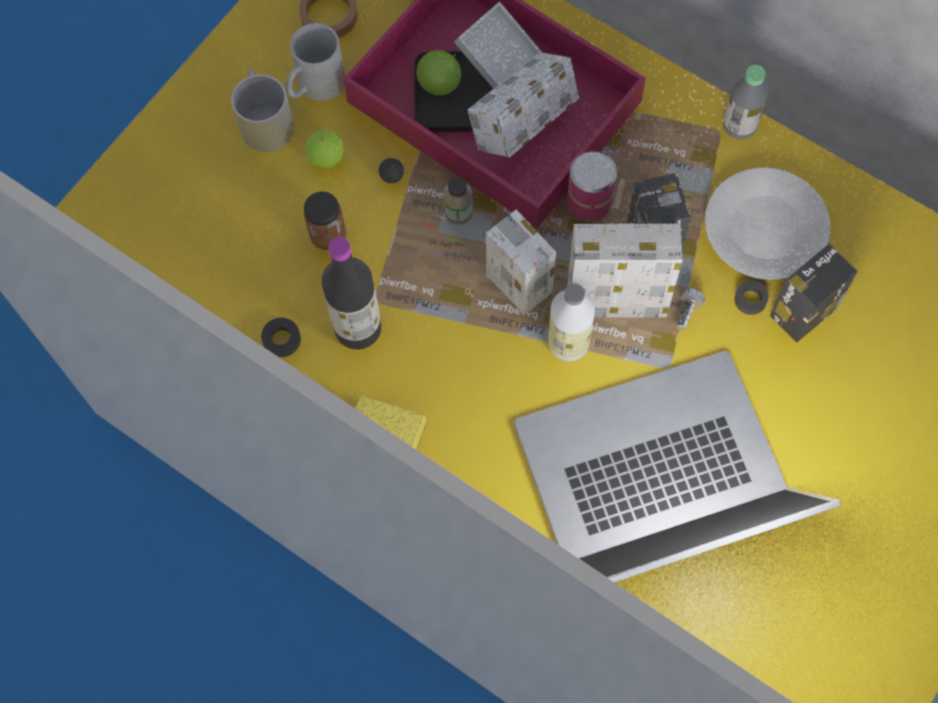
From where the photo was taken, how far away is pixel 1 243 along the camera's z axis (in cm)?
207.4

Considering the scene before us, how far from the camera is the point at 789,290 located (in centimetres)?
221.8

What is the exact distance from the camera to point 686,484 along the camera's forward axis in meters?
2.224

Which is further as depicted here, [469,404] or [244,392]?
[469,404]

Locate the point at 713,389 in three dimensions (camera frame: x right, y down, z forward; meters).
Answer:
(0.380, 0.059, 2.280)

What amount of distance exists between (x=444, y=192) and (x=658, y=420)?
49.8 centimetres

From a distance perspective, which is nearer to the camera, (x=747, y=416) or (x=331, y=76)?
(x=747, y=416)

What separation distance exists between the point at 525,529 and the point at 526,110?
947mm

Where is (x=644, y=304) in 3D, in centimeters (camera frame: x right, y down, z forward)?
(27.4, -7.4, 229.0)

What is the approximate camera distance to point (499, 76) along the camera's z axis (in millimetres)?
2462

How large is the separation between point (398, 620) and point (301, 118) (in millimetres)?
968

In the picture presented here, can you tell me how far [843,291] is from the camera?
224.8cm

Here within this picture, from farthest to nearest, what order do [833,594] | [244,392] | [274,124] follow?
1. [274,124]
2. [833,594]
3. [244,392]

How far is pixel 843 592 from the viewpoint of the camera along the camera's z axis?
217.3 centimetres

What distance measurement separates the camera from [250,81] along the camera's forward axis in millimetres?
2410

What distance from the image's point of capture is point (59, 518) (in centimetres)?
295.4

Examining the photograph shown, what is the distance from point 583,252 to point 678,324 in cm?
25.2

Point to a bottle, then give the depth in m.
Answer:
(571, 323), 2.183 m
